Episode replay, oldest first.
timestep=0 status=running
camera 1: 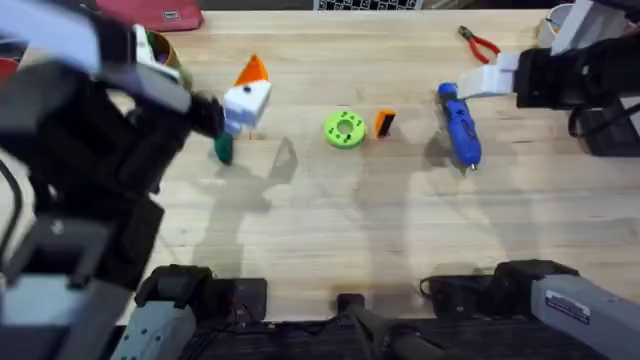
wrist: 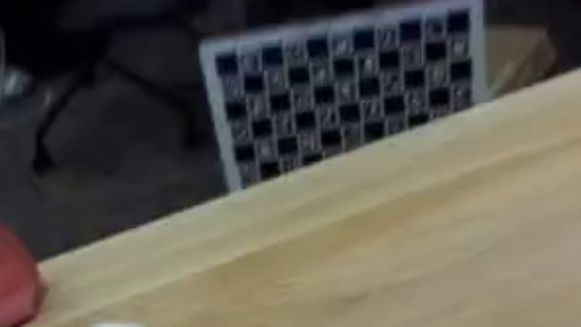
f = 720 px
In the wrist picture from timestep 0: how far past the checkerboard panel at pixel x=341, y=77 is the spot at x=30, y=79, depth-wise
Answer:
4.5 feet.
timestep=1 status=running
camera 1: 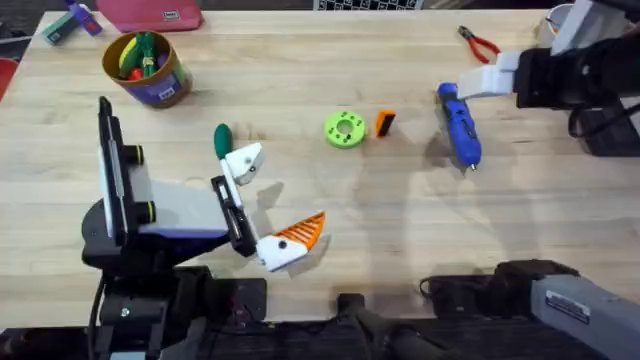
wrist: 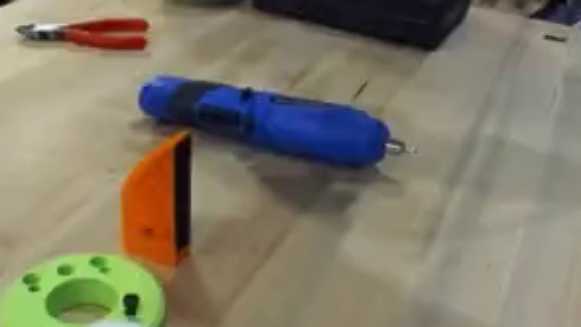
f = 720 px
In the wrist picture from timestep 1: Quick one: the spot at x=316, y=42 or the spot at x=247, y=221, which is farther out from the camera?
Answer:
The spot at x=316, y=42.
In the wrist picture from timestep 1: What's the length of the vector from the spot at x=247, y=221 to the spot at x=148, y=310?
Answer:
0.4 feet.
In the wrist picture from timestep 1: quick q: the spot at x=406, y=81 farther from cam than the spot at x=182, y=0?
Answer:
No.
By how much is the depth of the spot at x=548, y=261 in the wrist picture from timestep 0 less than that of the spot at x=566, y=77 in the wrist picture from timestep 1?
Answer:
0.8 feet.
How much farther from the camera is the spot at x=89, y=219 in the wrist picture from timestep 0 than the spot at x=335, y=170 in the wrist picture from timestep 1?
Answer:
5.3 feet.
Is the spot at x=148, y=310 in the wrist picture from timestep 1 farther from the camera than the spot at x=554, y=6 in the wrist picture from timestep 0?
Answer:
No.
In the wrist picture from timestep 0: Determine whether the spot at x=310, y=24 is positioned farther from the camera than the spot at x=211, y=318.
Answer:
Yes.
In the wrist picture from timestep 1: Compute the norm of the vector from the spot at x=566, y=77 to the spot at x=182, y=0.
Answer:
1.5 feet.
